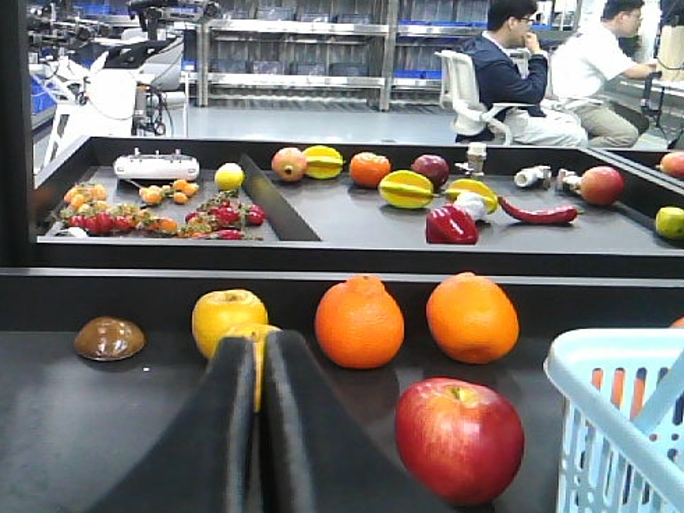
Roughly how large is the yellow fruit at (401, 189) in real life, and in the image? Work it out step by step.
True size ~ 10.2 cm
Opposite edges: (379, 189), (432, 189)
Size in the image = 432 - 379 = 53 px
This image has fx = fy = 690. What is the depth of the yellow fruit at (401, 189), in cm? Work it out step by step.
Distance from the camera = focal length * true size / size in the image = 690 * 10.2 / 53 = 132.8 cm
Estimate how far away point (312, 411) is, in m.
0.09
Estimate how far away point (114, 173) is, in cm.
153.4
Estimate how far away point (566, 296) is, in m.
0.83
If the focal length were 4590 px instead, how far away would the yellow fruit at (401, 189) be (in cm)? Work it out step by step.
Distance from the camera = focal length * true size / size in the image = 4590 * 10.2 / 53 = 883.4 cm
